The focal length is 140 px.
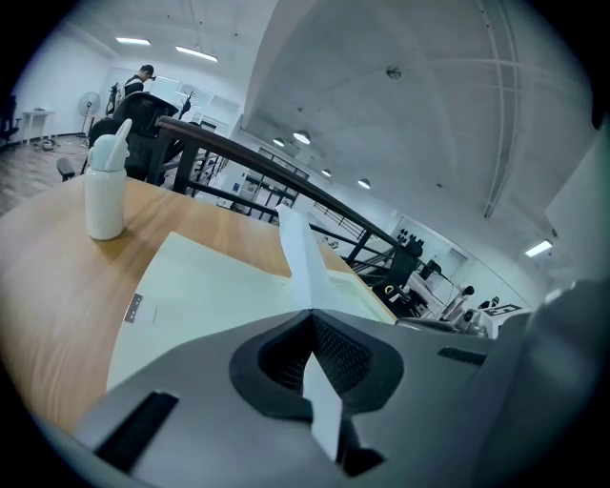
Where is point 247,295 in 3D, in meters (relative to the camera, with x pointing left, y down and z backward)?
(0.111, 0.102, -0.249)

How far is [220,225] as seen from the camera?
0.420 metres

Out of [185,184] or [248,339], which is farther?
[185,184]

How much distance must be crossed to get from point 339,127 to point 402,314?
4.888 metres

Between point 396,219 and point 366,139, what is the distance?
3.763 m

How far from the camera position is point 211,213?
0.442m

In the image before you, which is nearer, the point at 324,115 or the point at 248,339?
the point at 248,339

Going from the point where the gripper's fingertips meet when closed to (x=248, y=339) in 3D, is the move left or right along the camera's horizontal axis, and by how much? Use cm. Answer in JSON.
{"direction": "left", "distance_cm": 3.9}

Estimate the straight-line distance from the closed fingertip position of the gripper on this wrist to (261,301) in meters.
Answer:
0.189

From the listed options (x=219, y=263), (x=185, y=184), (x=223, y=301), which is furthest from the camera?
(x=185, y=184)

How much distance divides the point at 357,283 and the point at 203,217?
544 millimetres

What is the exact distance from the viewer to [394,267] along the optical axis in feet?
4.820

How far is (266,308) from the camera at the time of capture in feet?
0.835

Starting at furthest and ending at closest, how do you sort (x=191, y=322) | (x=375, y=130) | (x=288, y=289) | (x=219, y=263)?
(x=375, y=130) > (x=288, y=289) > (x=219, y=263) > (x=191, y=322)

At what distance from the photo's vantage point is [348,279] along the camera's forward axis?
0.441 metres

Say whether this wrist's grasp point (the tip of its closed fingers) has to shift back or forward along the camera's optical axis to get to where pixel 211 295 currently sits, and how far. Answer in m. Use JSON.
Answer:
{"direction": "forward", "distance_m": 0.086}

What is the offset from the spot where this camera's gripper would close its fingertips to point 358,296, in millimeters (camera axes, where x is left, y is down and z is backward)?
(-158, 123, -316)

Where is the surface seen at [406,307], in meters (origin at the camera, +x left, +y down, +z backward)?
(-1.270, 0.841, -1.523)

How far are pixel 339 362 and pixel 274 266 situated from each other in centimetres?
34.8

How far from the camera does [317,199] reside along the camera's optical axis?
850 mm

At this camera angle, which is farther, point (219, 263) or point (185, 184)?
point (185, 184)

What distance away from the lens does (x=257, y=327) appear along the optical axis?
7.8 centimetres

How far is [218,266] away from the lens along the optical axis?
25.0 centimetres

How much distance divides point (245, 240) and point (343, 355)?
422 mm

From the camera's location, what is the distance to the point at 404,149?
10.402 feet

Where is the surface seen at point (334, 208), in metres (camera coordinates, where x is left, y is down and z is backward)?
(-0.181, -0.222, -0.931)

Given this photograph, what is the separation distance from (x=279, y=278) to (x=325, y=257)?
1.144 feet
